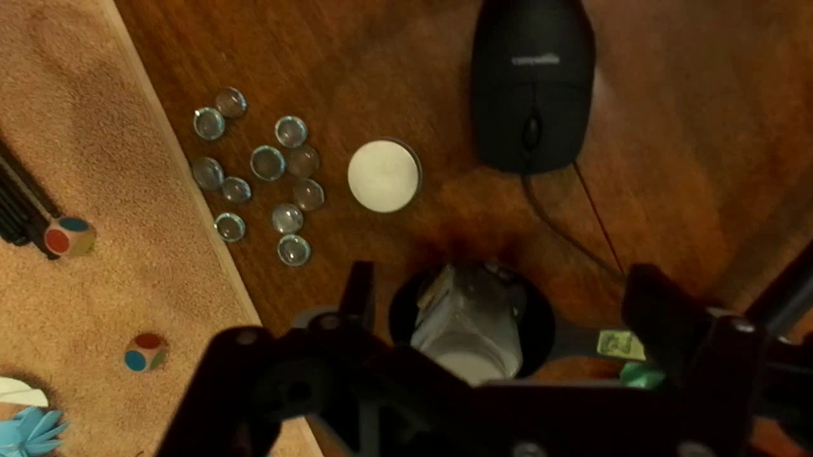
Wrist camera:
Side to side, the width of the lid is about 4.5 cm.
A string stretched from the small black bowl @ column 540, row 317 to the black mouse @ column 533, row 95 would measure 12.4 cm.
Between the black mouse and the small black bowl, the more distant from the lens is the small black bowl.
